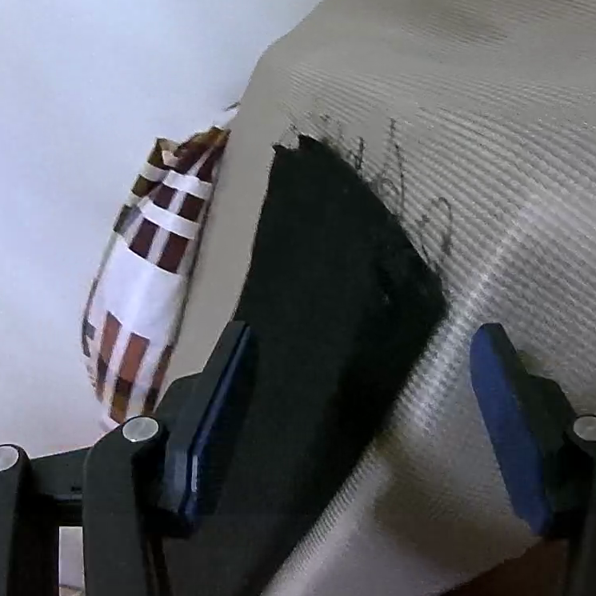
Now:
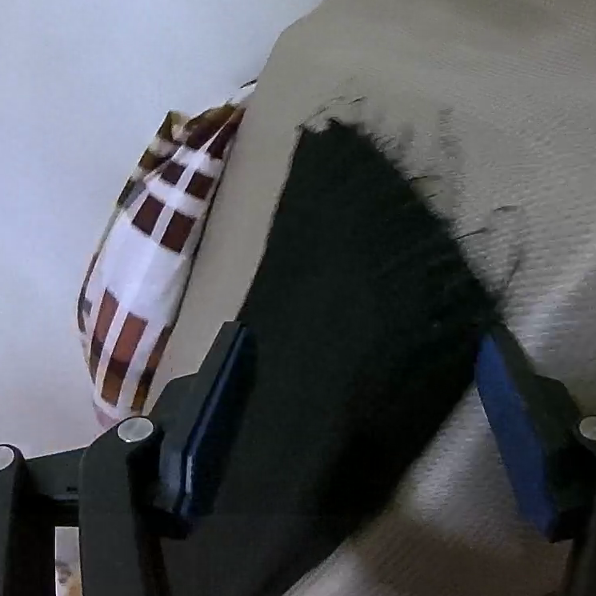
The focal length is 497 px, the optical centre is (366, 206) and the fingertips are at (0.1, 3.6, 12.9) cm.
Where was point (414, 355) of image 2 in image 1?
[382, 343]
